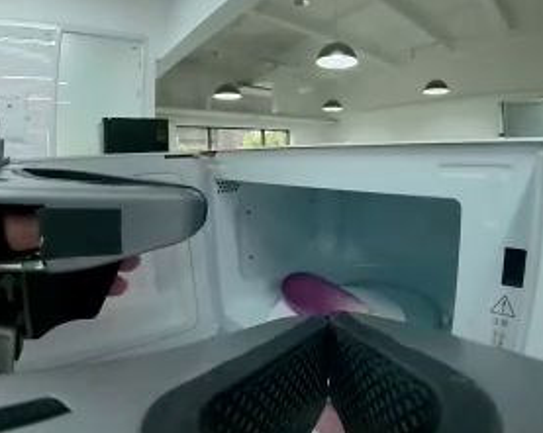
What's the depth of pixel (418, 220) in this frame, in cm? Round it.

41 cm.

does the camera sit more than 4 cm from pixel (391, 416)
Answer yes or no.

Yes.

Estimate the camera's range to pixel (244, 183). I need it in cm. Round it.

39 cm.

For this image, is pixel (308, 306) less than 80 cm away from the camera? Answer yes or no.

Yes.

Camera distance of pixel (77, 322), in cm? Round it.

32 cm.

distance camera pixel (422, 179)
I need it in cm. Round it.

16 cm.

